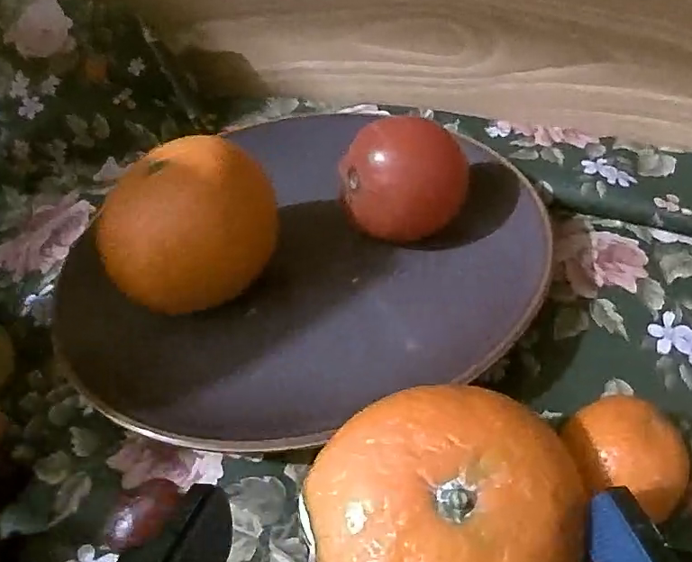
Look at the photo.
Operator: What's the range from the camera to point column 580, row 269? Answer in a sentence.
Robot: Point column 580, row 269 is at a depth of 204 mm.
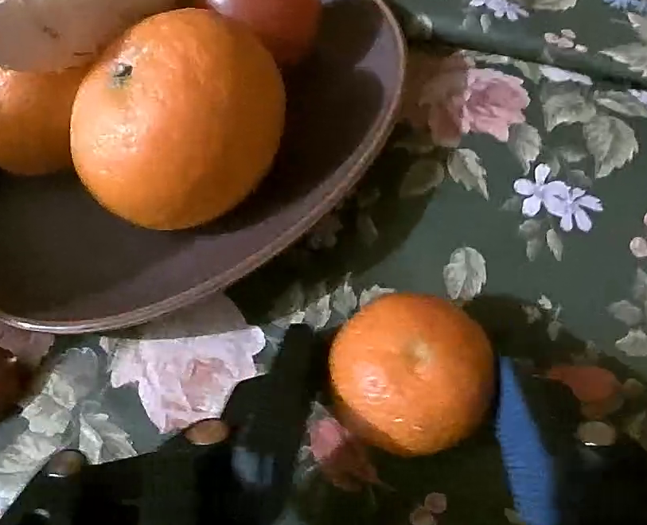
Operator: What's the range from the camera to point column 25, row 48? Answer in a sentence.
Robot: Point column 25, row 48 is at a depth of 106 mm.
